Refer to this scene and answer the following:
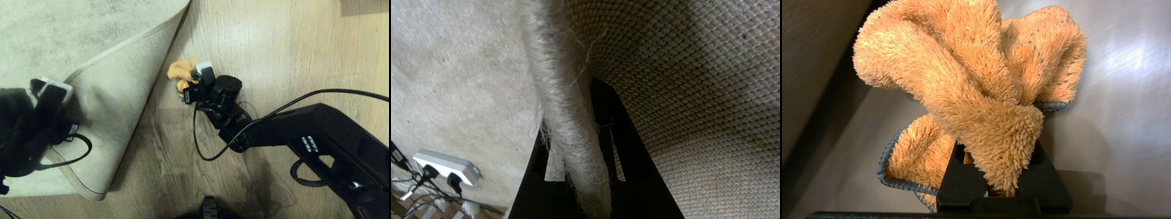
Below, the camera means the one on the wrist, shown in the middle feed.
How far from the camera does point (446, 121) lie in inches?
20.90

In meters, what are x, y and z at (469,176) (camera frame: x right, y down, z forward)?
(-0.250, 0.144, 0.619)

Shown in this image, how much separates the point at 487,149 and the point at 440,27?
0.254m

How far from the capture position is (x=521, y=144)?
47.0cm

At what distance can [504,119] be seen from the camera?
43.7 cm

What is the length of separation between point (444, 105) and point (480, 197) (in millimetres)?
359

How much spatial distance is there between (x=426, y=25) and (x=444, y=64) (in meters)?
0.061

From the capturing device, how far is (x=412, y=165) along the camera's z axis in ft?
2.643

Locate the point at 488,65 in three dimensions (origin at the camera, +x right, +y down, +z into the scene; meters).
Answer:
(-0.123, -0.055, 0.363)

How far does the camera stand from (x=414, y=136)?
0.655 m

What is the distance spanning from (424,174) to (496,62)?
0.453 meters

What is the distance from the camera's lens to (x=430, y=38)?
37.4 cm

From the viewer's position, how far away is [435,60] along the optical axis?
40.5 centimetres

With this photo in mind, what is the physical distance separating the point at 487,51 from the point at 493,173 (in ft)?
1.101

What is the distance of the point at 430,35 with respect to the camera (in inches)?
14.55

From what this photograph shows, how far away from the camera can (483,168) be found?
0.605m

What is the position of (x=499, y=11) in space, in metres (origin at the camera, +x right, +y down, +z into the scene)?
(-0.088, -0.099, 0.294)

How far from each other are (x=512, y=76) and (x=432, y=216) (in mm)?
806
